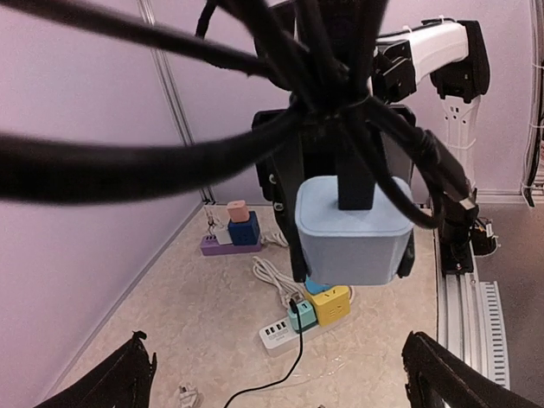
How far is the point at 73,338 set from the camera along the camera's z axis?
56.9 centimetres

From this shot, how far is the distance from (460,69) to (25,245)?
856 mm

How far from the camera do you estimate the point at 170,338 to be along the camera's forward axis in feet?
1.86

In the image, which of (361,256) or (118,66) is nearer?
(361,256)

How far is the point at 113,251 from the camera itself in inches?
27.91

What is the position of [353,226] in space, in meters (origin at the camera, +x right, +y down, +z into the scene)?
(0.028, 0.008, 0.102)

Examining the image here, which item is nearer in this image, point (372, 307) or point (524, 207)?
point (372, 307)

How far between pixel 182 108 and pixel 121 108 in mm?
236

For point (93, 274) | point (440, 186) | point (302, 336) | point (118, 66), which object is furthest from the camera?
point (118, 66)

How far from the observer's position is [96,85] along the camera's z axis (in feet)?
2.10

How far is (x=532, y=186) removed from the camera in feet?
2.04

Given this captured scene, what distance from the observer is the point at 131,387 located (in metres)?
0.08

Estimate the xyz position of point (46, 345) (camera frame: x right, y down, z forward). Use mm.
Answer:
(-504, 315, 500)

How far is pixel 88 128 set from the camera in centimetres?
63.3

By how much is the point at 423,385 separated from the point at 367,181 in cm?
7.2

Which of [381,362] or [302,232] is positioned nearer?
[302,232]

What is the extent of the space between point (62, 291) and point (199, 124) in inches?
25.14

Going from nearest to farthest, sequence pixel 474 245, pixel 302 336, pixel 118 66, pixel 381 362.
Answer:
pixel 381 362 < pixel 302 336 < pixel 474 245 < pixel 118 66

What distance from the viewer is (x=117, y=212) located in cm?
72.4

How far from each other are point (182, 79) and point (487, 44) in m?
0.85

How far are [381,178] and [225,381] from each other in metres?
0.51

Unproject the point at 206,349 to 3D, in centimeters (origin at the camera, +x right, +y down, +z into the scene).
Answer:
(-12.6, 27.8, 53.0)

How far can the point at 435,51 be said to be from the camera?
0.976 feet
